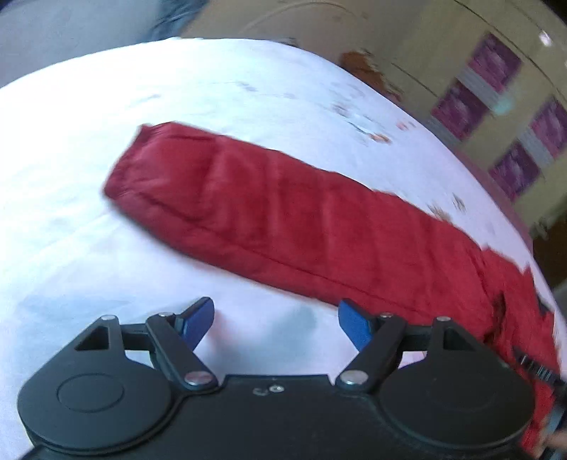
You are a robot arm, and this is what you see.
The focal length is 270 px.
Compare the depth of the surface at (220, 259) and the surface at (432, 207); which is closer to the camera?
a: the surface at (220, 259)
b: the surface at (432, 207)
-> a
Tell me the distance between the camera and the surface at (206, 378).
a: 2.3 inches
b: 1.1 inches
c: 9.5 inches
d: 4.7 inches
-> a
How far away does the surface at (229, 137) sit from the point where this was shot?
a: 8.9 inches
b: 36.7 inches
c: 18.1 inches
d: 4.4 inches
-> a
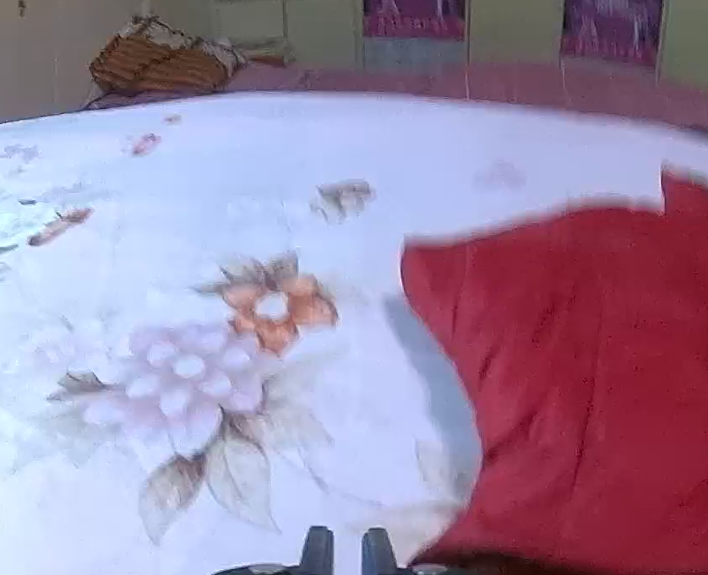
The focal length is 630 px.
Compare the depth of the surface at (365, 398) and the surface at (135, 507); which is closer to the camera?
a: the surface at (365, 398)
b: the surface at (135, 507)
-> b
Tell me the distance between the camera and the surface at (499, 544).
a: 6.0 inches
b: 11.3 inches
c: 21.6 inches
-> a
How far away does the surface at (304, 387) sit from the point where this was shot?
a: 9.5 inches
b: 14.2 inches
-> a
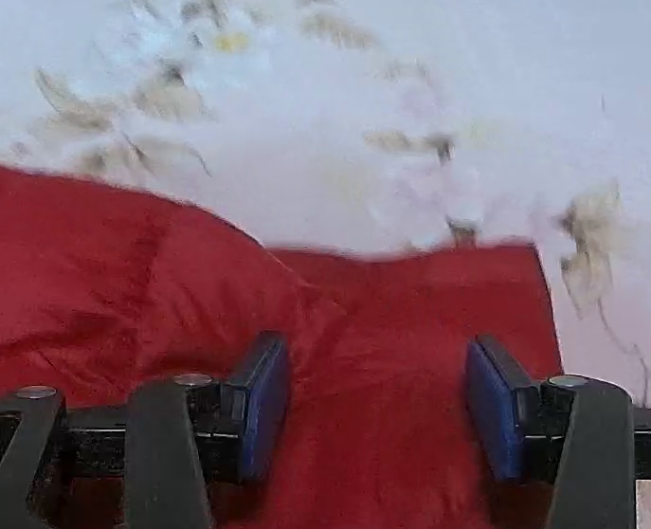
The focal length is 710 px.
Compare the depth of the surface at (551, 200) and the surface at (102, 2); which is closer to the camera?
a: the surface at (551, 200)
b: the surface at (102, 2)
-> a
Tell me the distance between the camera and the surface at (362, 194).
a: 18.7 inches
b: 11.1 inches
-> b
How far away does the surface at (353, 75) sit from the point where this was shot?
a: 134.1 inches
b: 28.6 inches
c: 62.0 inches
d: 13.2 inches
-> d
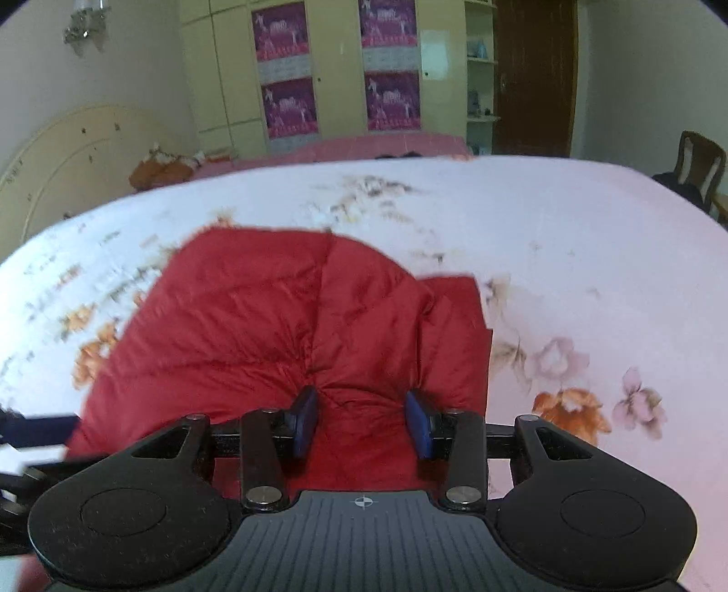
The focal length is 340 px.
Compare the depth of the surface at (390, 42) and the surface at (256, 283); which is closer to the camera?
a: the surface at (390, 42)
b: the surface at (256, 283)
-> b
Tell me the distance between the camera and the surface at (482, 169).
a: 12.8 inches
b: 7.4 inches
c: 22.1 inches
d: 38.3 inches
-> c
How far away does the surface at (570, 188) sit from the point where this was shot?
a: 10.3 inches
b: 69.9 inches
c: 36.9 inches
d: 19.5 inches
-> d
